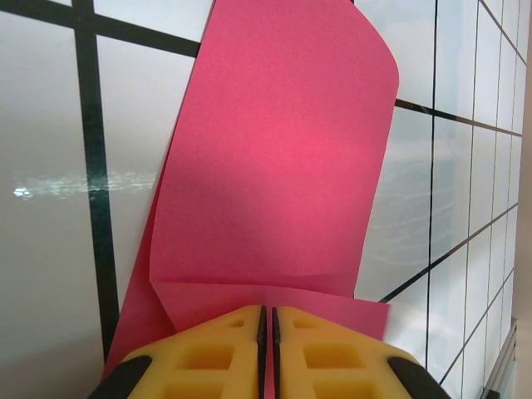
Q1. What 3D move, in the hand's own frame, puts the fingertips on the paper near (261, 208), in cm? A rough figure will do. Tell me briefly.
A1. Looks like 0cm left, 3cm up and 2cm forward.

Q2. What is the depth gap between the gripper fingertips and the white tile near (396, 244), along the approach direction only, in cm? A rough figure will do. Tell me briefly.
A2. Estimated 8cm.

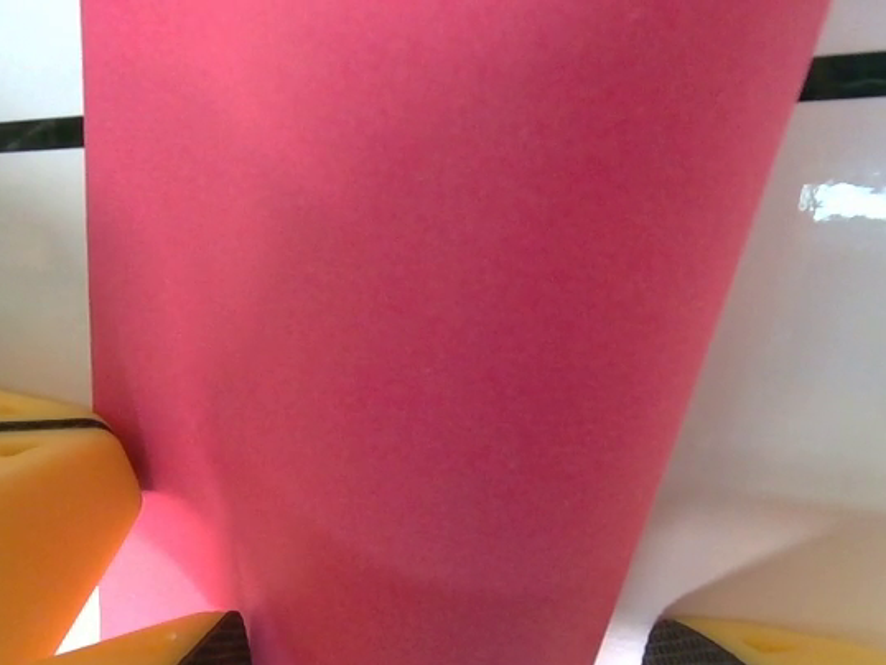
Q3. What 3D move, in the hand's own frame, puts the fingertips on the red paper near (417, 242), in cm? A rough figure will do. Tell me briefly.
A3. Looks like 0cm left, 6cm up and 0cm forward.

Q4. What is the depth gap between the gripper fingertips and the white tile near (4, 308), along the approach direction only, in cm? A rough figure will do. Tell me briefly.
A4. Estimated 3cm.

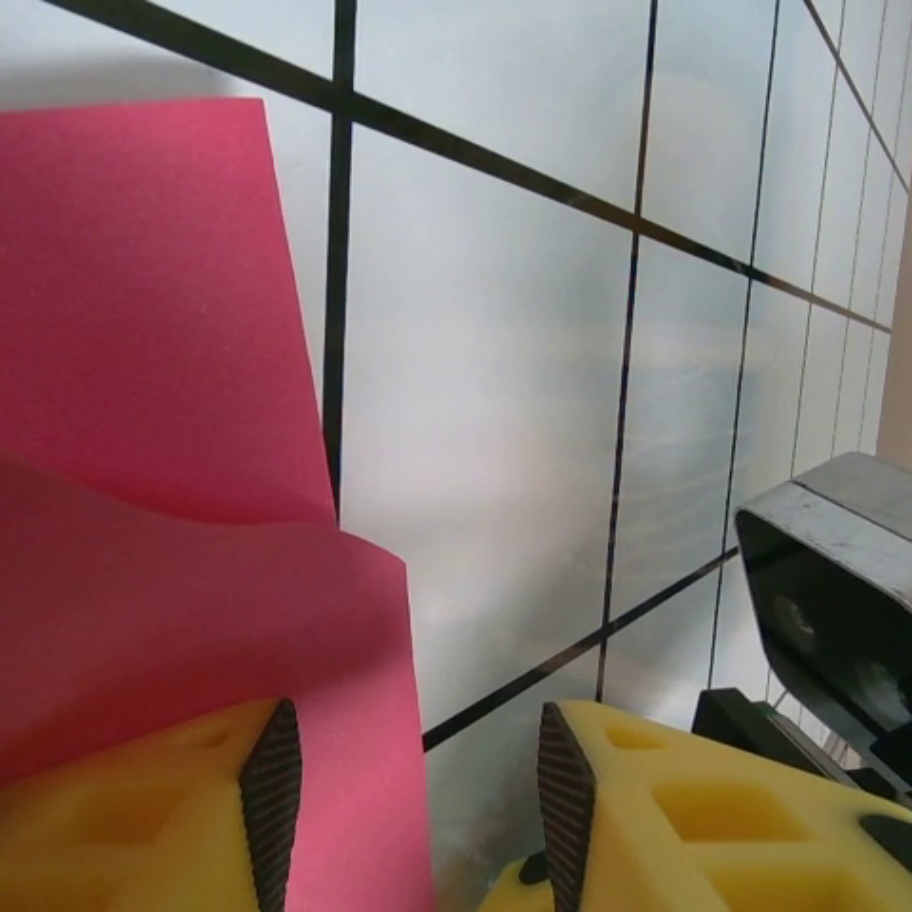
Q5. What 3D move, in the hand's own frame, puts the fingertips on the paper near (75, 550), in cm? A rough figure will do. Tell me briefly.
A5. Looks like 3cm left, 3cm up and 1cm back.

